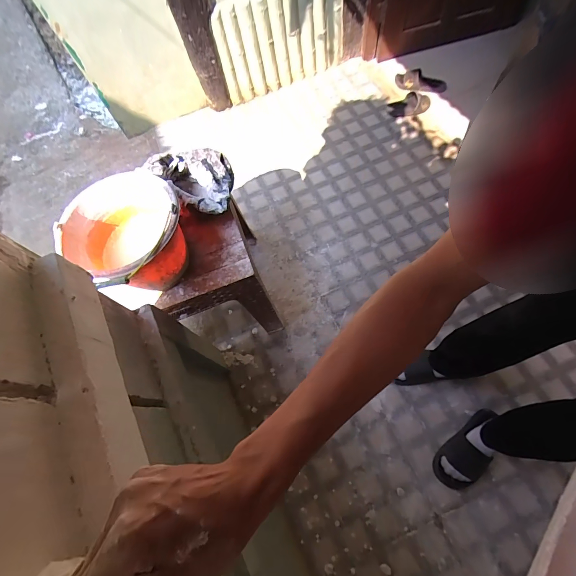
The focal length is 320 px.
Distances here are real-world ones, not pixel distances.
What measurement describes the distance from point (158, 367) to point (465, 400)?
992mm

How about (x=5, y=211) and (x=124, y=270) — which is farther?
(x=5, y=211)

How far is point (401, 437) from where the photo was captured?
1037 mm

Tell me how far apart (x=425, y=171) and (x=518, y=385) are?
95.2 cm

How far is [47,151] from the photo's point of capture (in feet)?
5.363

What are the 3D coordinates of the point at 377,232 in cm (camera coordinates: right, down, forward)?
(38.5, -24.1, 136.5)

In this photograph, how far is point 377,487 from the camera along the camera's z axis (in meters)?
1.010

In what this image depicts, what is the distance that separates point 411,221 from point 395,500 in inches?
40.83

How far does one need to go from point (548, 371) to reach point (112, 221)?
143.2 centimetres

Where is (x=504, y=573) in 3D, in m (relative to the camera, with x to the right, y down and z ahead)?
(0.600, 0.792, 0.881)

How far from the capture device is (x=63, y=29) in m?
1.133

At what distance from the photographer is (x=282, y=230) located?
4.602 feet

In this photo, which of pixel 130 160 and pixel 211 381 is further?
pixel 130 160

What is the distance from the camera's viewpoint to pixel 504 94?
980mm

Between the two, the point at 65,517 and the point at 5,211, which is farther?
the point at 5,211

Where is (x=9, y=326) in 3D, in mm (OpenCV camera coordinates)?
(-302, 42, 343)

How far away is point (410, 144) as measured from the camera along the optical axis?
151.7 centimetres

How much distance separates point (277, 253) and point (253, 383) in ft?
1.788

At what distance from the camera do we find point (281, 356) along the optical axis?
3.931 ft

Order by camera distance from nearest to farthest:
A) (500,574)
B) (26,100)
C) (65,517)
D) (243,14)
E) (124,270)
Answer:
1. (65,517)
2. (124,270)
3. (500,574)
4. (243,14)
5. (26,100)

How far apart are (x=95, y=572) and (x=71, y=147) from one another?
1.971m

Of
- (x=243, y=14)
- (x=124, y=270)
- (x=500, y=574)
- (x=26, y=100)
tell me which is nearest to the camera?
(x=124, y=270)

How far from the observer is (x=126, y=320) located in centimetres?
62.5
